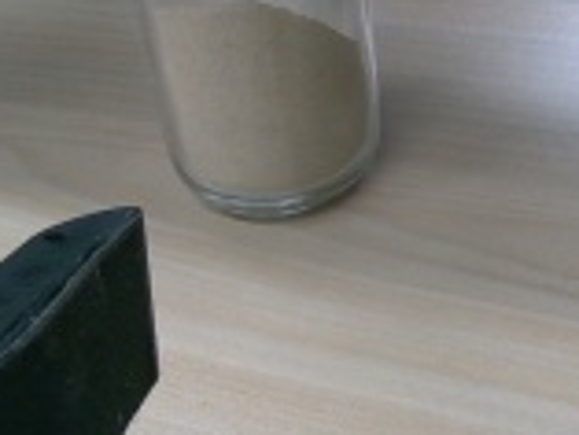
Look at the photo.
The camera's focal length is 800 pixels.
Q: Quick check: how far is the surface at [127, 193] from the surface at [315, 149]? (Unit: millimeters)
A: That's roughly 82 millimeters.
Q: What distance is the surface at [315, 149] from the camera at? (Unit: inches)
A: About 10.9 inches from the camera.
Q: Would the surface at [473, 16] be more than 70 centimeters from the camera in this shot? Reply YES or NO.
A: NO
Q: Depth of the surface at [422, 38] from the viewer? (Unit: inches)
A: Roughly 16.0 inches from the viewpoint.
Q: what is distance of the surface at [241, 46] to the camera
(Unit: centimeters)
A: The surface at [241, 46] sits about 25.2 centimeters away.
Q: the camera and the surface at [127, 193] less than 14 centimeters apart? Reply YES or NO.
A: NO
